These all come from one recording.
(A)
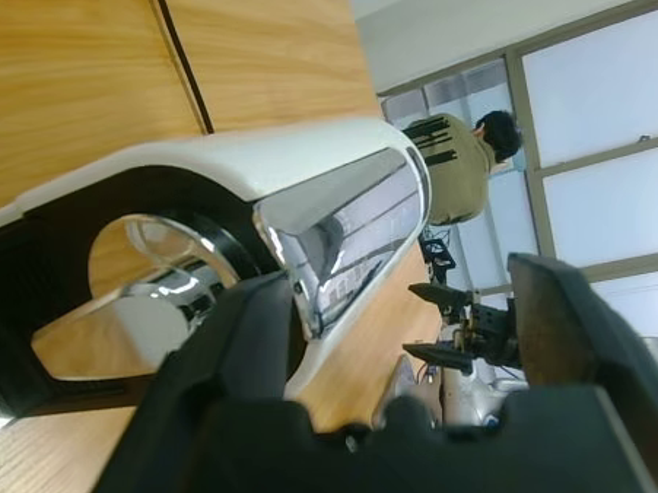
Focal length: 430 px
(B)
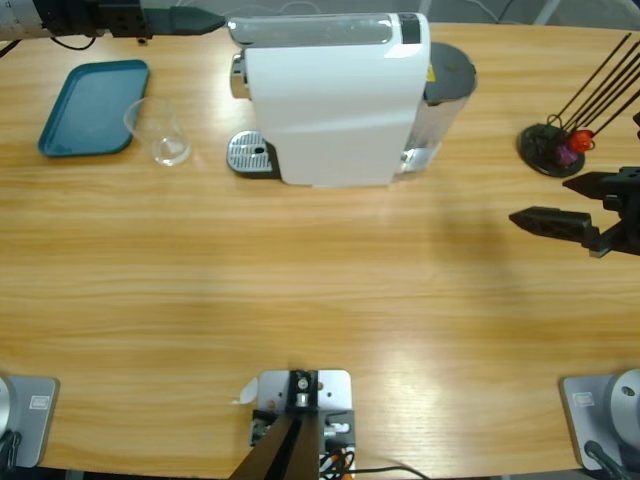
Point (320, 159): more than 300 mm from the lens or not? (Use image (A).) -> No.
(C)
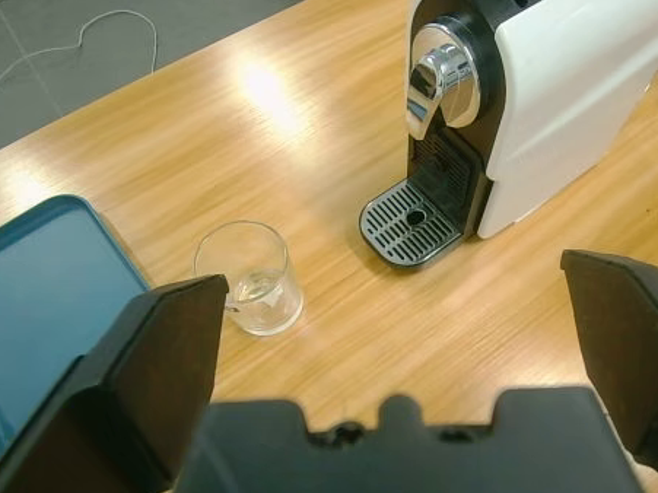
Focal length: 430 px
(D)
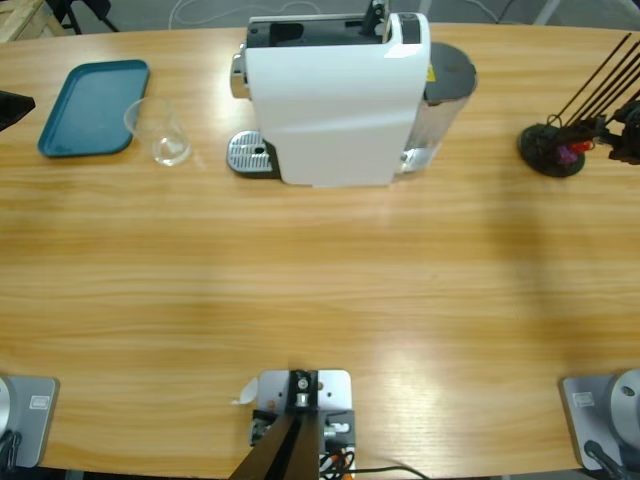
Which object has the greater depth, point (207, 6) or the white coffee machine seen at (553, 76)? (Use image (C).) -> Point (207, 6).
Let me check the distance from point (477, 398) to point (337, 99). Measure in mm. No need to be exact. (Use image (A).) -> 548 mm.
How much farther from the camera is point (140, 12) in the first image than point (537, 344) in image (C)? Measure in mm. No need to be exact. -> 58 mm.
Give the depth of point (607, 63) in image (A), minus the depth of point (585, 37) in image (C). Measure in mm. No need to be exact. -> 2059 mm.
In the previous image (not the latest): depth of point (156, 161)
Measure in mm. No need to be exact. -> 515 mm.
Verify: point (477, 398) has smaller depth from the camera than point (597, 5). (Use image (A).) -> Yes.
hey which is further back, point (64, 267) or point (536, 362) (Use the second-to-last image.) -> Point (64, 267).
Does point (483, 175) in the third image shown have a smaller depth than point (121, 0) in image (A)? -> Yes.
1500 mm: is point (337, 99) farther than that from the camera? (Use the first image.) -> No.
